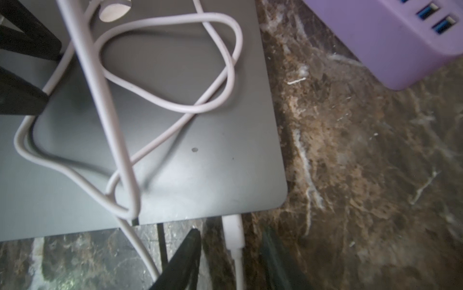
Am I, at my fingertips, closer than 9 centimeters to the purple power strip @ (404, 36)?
no
